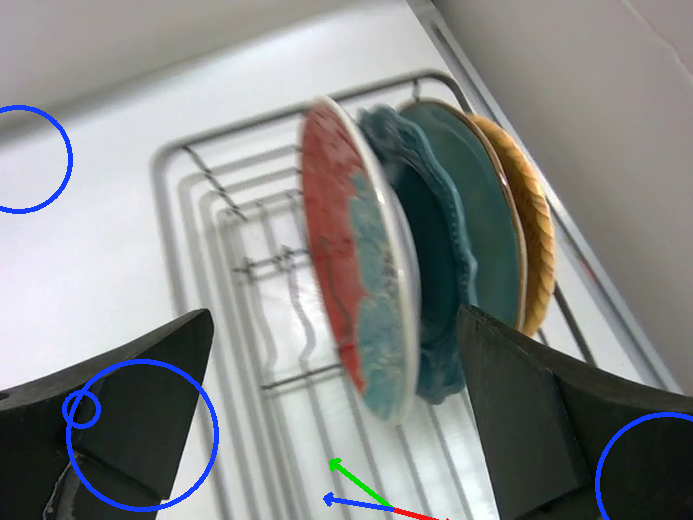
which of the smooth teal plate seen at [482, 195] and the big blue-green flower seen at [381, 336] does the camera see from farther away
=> big blue-green flower
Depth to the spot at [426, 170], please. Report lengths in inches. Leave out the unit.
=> 8.9
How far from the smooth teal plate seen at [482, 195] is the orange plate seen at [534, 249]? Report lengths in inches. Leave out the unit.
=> 2.0
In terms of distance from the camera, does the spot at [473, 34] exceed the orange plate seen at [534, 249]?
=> Yes
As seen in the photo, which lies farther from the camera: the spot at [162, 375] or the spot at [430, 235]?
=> spot at [430, 235]
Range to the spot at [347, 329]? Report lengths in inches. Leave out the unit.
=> 13.8
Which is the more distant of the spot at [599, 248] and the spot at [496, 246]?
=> spot at [599, 248]
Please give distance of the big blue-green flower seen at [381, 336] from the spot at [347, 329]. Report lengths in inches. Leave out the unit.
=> 2.7
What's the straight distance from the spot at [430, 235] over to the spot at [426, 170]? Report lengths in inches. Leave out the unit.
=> 1.4
